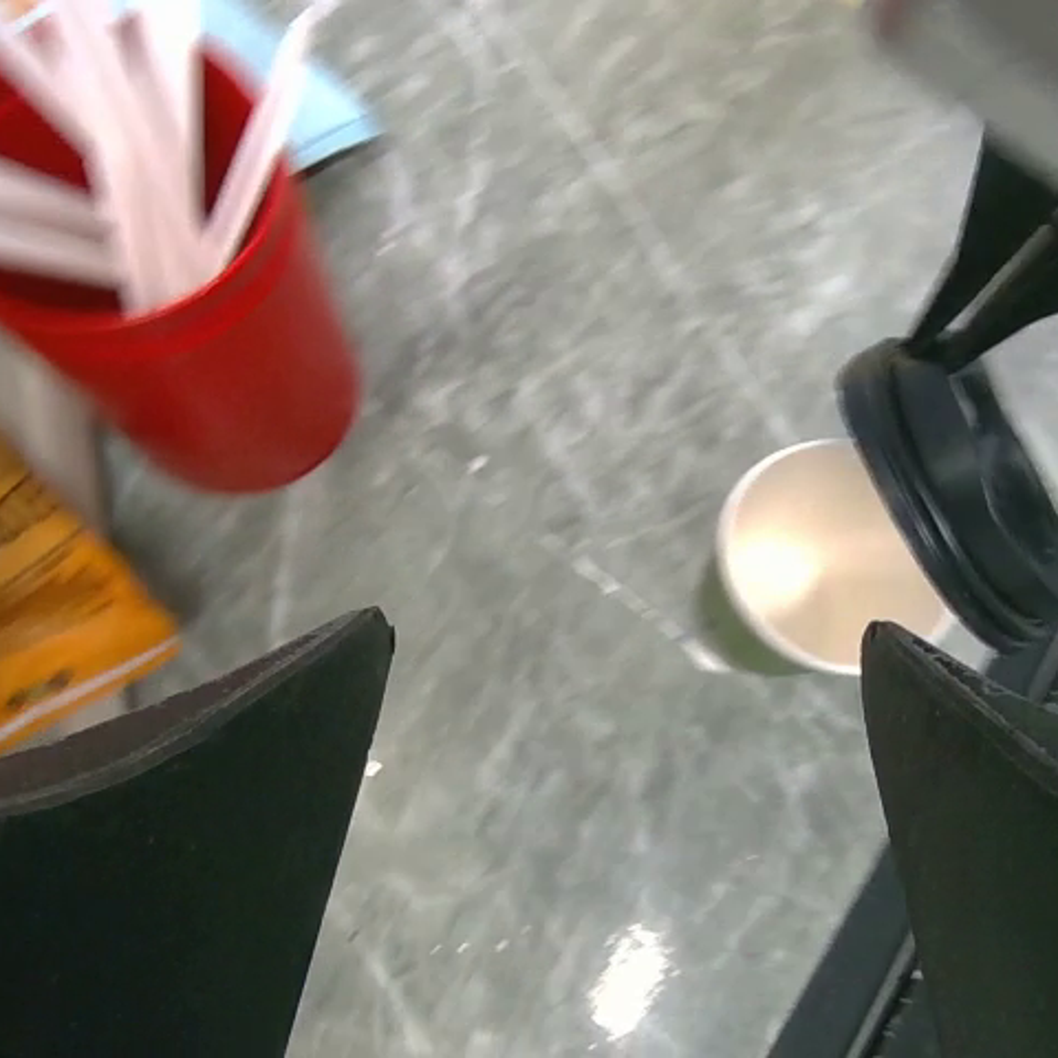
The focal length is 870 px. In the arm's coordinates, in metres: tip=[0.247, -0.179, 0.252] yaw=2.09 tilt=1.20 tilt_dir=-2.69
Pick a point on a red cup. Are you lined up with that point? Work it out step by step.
Red cup: at (234, 384)
Going straight down, the gripper lands at: (550, 744)
Error right in the picture ≈ -0.120 m
Error up in the picture ≈ 0.110 m
Picture right, in the arm's axes = (cos(yaw), sin(yaw)) = (cos(2.09), sin(2.09)) = (-0.496, 0.868)
Picture up, in the arm's axes = (-sin(yaw), cos(yaw)) = (-0.868, -0.496)
Move = error right * picture right + error up * picture up = -0.120 * (-0.496, 0.868) + 0.110 * (-0.868, -0.496) = (-0.036, -0.159) m
Goal = tip + move = (0.247, -0.179) + (-0.036, -0.159) = (0.211, -0.338) m
Length of the move = sqrt((-0.036)^2 + (-0.159)^2) = 0.163 m
Lined up (within 0.02 m)? 0.163 >= 0.02, so no
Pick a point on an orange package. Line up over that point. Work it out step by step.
Orange package: at (58, 627)
Going straight down, the gripper lands at: (550, 744)
Error right in the picture ≈ -0.174 m
Error up in the picture ≈ 0.029 m
Picture right, in the arm's axes = (cos(yaw), sin(yaw)) = (cos(2.09), sin(2.09)) = (-0.496, 0.868)
Picture up, in the arm's axes = (-sin(yaw), cos(yaw)) = (-0.868, -0.496)
Move = error right * picture right + error up * picture up = -0.174 * (-0.496, 0.868) + 0.029 * (-0.868, -0.496) = (0.061, -0.165) m
Goal = tip + move = (0.247, -0.179) + (0.061, -0.165) = (0.308, -0.344) m
Length of the move = sqrt(0.061^2 + (-0.165)^2) = 0.176 m
Lined up before moving (within 0.02 m)? 0.176 >= 0.02, so no
